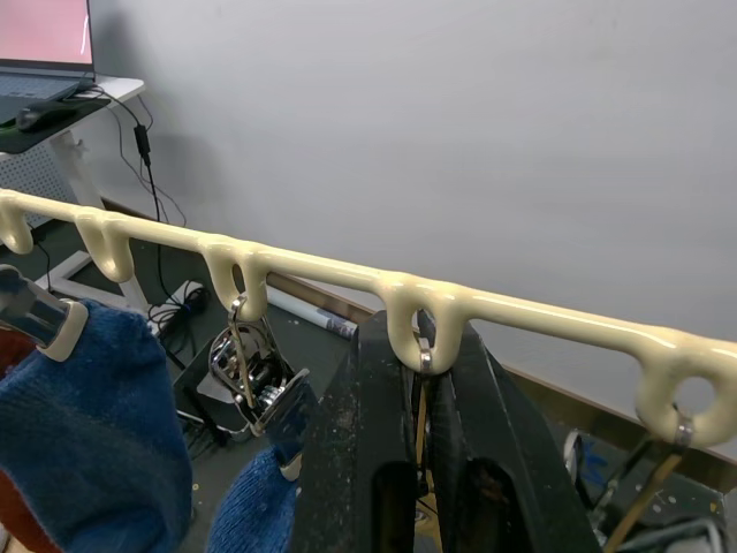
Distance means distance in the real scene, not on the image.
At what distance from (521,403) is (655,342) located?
0.077 ft

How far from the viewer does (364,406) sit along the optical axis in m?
0.07

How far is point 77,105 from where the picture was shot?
2.983ft

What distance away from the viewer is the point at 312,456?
0.205 ft

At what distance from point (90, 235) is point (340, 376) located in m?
0.08

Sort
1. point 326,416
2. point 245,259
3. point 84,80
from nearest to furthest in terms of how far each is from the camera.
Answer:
point 326,416 < point 245,259 < point 84,80

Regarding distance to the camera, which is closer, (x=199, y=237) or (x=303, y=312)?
(x=199, y=237)

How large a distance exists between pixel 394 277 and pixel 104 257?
0.08m

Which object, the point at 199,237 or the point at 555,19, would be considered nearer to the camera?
the point at 199,237

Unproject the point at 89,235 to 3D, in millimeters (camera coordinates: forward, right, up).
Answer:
(107, -68, 9)

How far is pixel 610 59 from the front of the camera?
63.2cm

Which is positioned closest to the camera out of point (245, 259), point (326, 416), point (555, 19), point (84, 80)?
point (326, 416)

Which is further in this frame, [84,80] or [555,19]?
[84,80]

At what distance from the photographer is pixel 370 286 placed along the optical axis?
0.08 metres

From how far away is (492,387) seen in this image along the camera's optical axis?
0.07 metres

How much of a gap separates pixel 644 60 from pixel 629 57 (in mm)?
20

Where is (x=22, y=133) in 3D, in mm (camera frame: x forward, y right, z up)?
(859, -677, 271)

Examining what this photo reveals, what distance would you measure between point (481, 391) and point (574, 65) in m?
0.73

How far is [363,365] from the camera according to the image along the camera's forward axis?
2.94 inches

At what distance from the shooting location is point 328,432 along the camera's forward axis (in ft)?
0.21

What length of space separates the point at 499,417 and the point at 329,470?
0.085 feet

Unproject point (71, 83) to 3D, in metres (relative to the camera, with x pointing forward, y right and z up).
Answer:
(0.961, -0.650, 0.411)

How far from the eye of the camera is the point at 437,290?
7.5 cm
